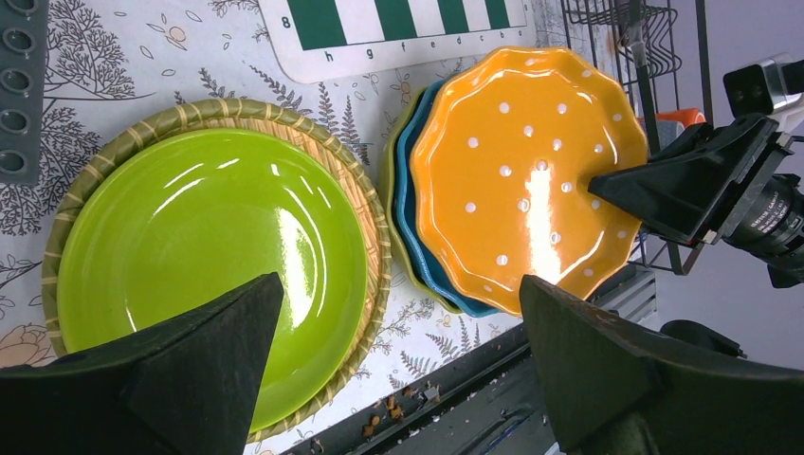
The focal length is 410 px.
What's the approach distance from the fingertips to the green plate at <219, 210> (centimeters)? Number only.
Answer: 5.8
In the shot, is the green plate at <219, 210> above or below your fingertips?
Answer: above
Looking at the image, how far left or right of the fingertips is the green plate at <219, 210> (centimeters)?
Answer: left 9.1
